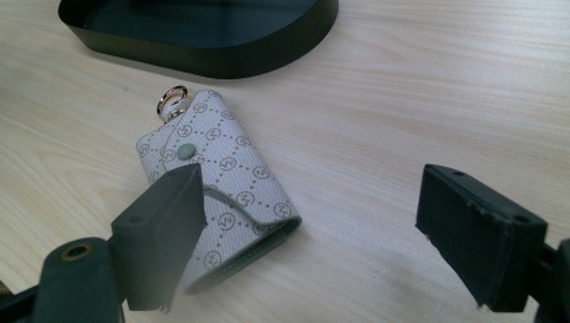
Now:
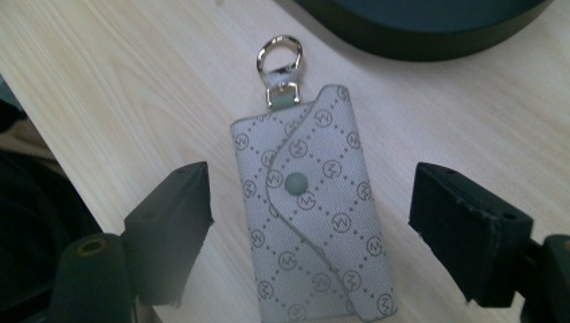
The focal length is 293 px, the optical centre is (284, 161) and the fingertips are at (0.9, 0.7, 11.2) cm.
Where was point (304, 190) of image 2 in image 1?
[193, 154]
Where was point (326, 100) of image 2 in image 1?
[200, 98]
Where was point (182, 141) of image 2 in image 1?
[101, 185]
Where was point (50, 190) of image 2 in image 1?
out of view
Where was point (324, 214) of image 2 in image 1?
[213, 163]
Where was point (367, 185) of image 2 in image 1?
[245, 137]
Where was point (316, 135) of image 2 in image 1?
[197, 118]
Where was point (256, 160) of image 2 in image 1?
[156, 156]
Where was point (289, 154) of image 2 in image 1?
[178, 136]
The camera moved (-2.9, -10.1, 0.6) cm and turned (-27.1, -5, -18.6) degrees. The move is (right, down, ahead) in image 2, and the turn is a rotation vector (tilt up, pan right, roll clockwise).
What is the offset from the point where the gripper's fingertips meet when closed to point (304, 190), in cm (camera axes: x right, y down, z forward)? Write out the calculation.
In image 1: (193, 154)
Lens distortion: small
With the camera's turn undone = (193, 154) rotated by (27.1, 5, 18.6) degrees = (241, -24)
Shift in y = -24 - 190 = -214 px
Pixels from centre = -24 - 161 = -185 px
Depth = (focal length × move down - pixels from centre × move ahead) / shift = (293 × (-10.1) - (-185) × 0.6) / (-214) = (-2959.3 - (-111)) / (-214) = -2848.3 / (-214) = 13.3 cm
Right of the camera = (x - centre x) × depth / focal length = (304 - 284) × 13.3 / 293 = 0.9 cm
Down from the camera = (y - centre y) × depth / focal length = (190 - 161) × 13.3 / 293 = 1.3 cm
Offset = (right, down, depth) - fingertips = (0.9, 1.3, 13.3) - (0.9, 0.7, 11.2) = (0.0, 0.6, 2.1) cm
Between the fingers? no
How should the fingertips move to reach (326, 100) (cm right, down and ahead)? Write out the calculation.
In image 1: (200, 98)
Lens distortion: small
With the camera's turn undone = (200, 98) rotated by (27.1, 5, 18.6) degrees = (265, -101)
Shift in y = -101 - 100 = -201 px
Pixels from centre = -101 - 161 = -262 px
Depth = (focal length × move down - pixels from centre × move ahead) / shift = (293 × (-10.1) - (-262) × 0.6) / (-201) = (-2959.3 - (-157.2)) / (-201) = -2802.1 / (-201) = 13.9 cm
Right of the camera = (x - centre x) × depth / focal length = (326 - 284) × 13.9 / 293 = 2.0 cm
Down from the camera = (y - centre y) × depth / focal length = (100 - 161) × 13.9 / 293 = -2.9 cm
Offset = (right, down, depth) - fingertips = (2.0, -2.9, 13.9) - (0.9, 0.7, 11.2) = (1.1, -3.6, 2.7) cm
Between the fingers? no
